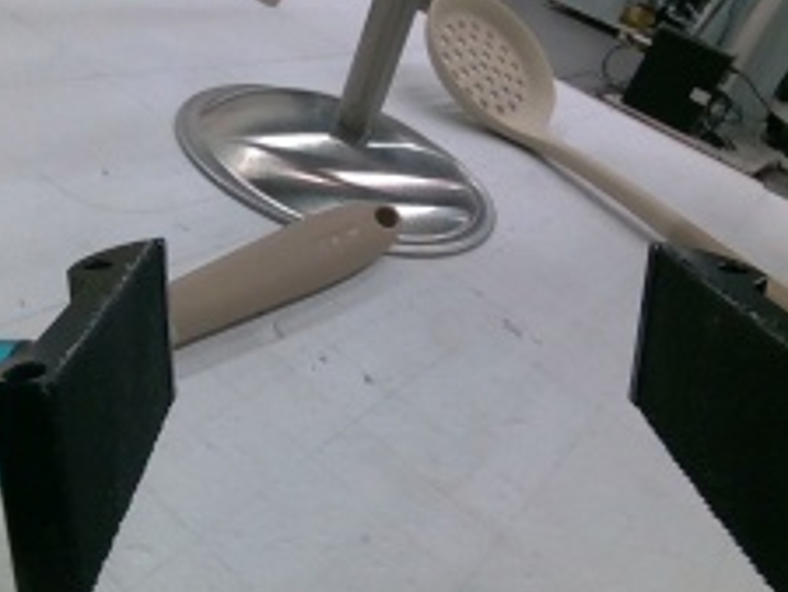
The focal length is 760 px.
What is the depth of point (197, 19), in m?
0.461
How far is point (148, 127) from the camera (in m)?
0.316
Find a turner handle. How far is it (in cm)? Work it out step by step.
Pixel: (281, 267)
Edge pixels: (264, 235), (294, 298)
Apparent span = sqrt((294 - 264)**2 + (298 - 235)**2) = 70 px
True span ~ 2.2 cm
Distance from the camera = focal length * true span / apparent span = 760 * 2.2 / 70 = 23.9 cm
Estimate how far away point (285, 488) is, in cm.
17.9
